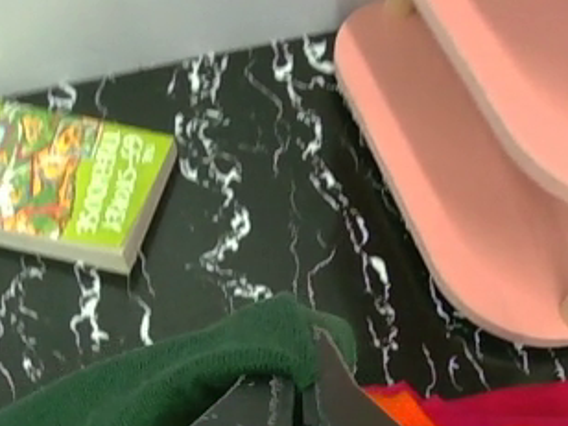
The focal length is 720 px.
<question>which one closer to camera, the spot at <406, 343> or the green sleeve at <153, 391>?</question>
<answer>green sleeve at <153, 391></answer>
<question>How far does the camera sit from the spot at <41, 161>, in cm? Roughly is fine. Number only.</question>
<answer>63</answer>
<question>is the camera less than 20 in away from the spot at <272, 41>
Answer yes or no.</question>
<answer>no</answer>
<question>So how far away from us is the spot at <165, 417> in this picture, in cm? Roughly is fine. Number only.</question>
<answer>13</answer>
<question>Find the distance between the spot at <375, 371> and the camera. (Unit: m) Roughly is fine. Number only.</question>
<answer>0.56</answer>
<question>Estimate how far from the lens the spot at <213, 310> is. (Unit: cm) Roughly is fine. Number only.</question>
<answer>58</answer>
